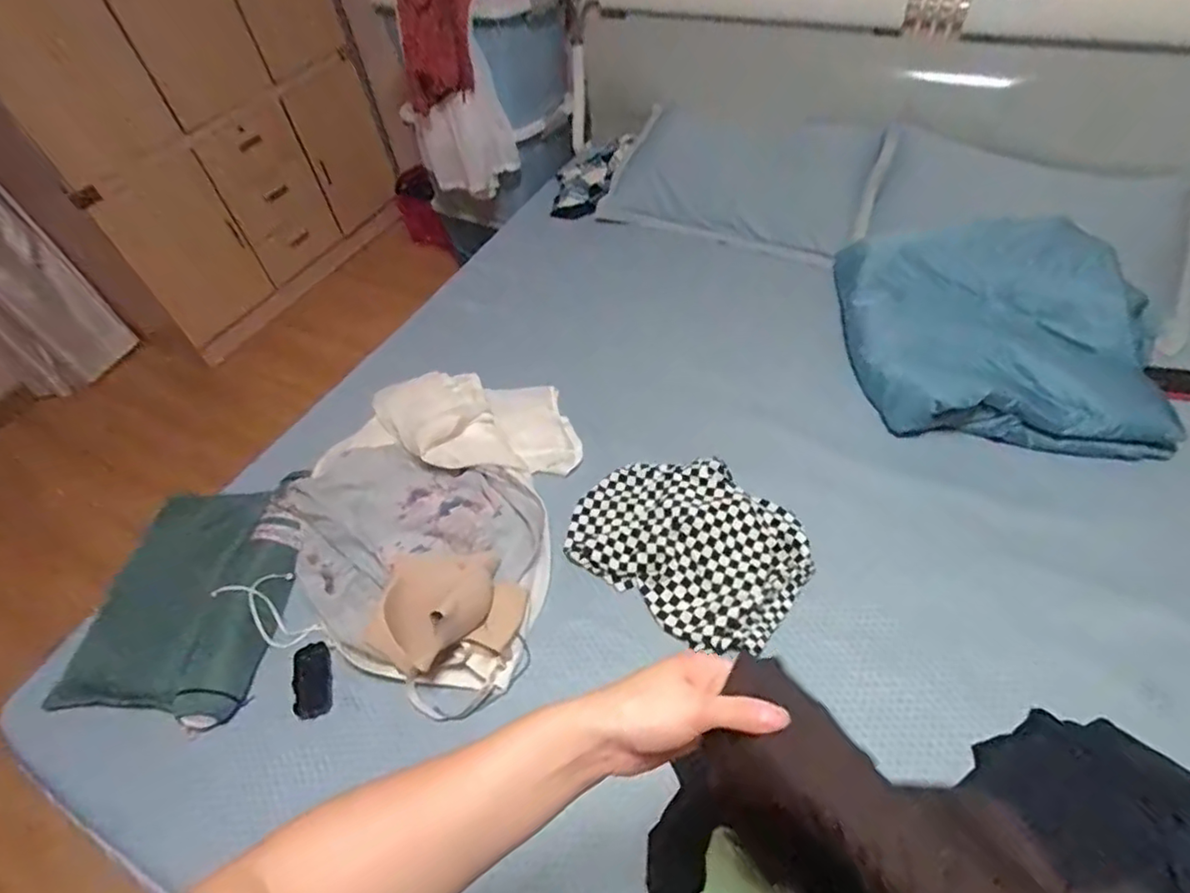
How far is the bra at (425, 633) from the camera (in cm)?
91.2
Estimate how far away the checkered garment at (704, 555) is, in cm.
102.4
